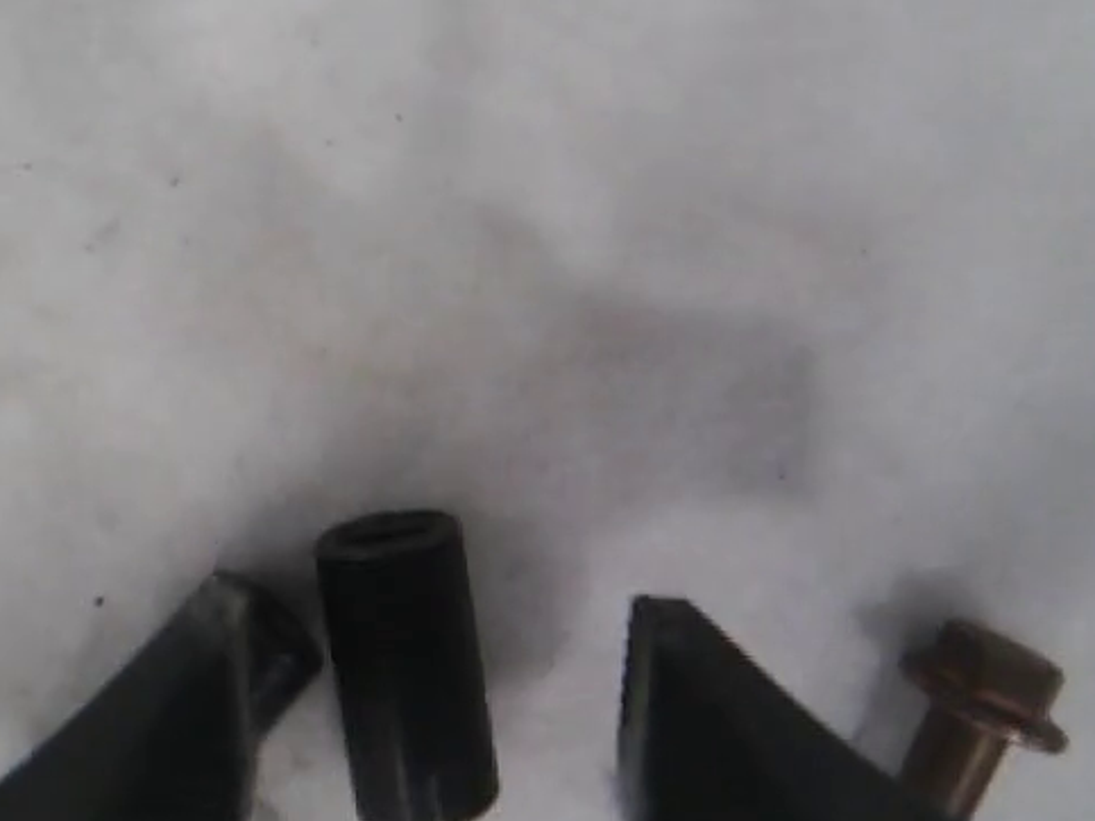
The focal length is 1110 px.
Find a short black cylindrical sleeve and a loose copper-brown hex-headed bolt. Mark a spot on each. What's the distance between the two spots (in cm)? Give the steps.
Short black cylindrical sleeve: at (404, 667), depth: about 13.1 cm
Loose copper-brown hex-headed bolt: at (975, 715), depth: about 14.4 cm
Gap across the image: about 7.4 cm
Depth gap = 14.4 - 13.1 = 1.3 cm
Distance = sqrt(gap across the image^2 + depth gap^2) = sqrt(7.4^2 + 1.3^2) = 7.5 cm
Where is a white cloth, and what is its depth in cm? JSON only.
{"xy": [388, 141], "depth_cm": 14.0}
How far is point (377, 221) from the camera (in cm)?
14.1
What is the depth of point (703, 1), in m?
0.143
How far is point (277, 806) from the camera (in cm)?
14.7
